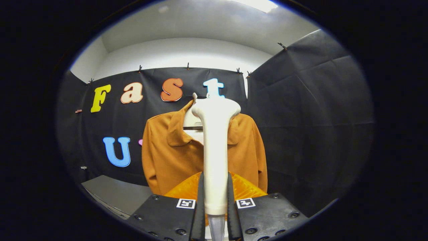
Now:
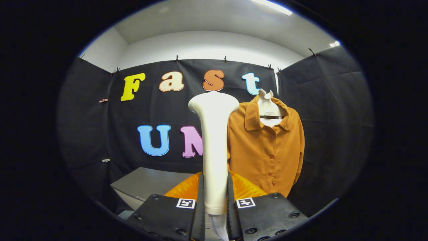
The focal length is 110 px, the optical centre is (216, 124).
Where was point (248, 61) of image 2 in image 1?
[214, 66]
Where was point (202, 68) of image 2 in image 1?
[162, 77]
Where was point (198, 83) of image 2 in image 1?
[156, 93]
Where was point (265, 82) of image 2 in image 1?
[232, 87]
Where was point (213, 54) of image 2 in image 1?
[176, 61]
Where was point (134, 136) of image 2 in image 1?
[101, 147]
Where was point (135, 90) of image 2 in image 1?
[101, 102]
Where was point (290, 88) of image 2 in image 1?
[259, 92]
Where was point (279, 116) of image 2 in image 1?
hidden
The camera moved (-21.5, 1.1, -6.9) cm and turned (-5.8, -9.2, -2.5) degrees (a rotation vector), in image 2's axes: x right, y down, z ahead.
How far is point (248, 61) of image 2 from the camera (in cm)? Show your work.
Same point in image 1: (214, 66)
Lens distortion: too large to triangulate
Depth ~ 106.3 cm
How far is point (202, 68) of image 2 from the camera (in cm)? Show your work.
Same point in image 1: (162, 77)
Lens distortion: too large to triangulate
Depth ~ 93.8 cm
